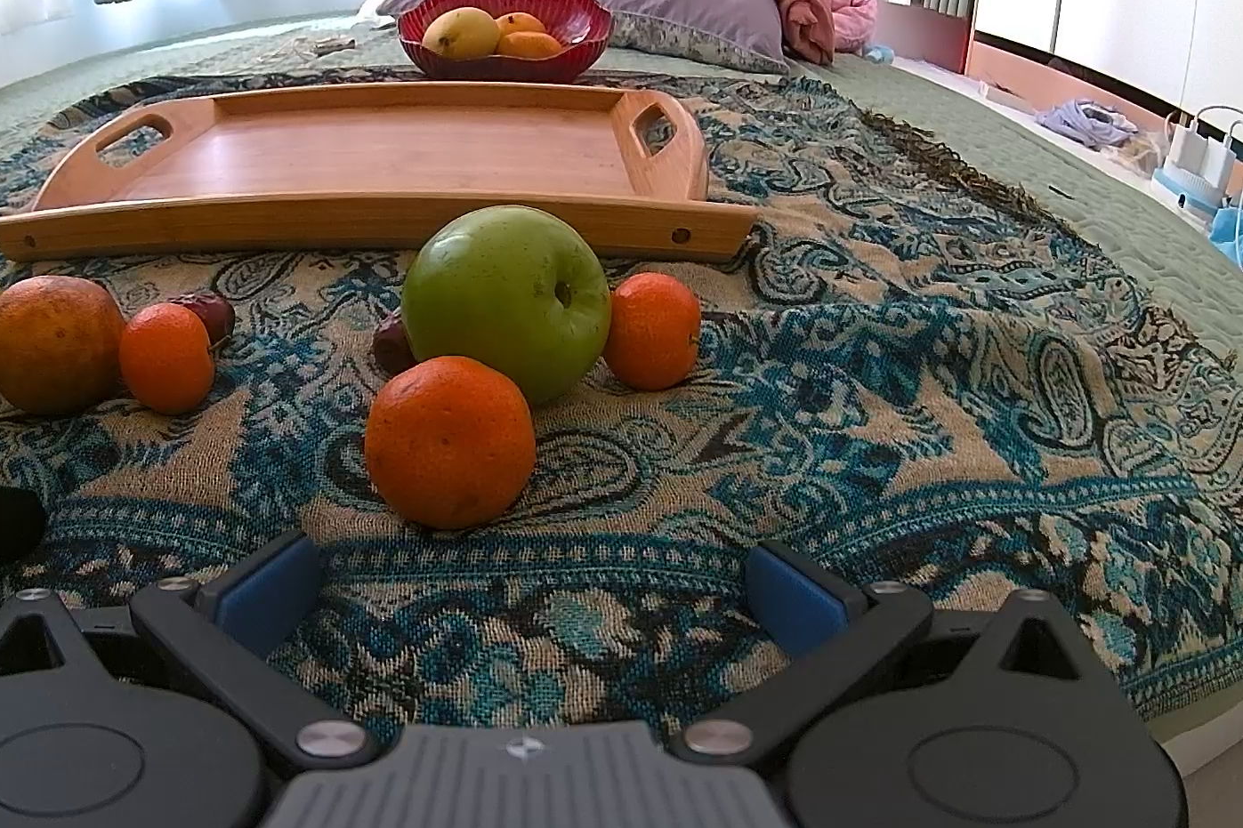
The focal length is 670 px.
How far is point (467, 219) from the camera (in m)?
0.177
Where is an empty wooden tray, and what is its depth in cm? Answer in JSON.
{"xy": [376, 164], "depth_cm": 34.4}
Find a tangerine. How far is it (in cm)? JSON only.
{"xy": [449, 442], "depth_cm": 14.3}
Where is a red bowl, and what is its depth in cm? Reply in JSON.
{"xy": [505, 31], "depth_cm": 60.5}
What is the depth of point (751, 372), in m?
0.203
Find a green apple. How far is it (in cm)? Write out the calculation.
Position in the image: (507, 302)
Endpoints: (413, 259), (608, 334)
Size in the image = √((608 − 413)² + (334 − 259)²) = 209 px
Physical size ≈ 5.6 cm
Depth = focal length × physical size / size in the image = 670 × 5.6 / 209 = 18.0 cm
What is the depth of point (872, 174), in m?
0.382
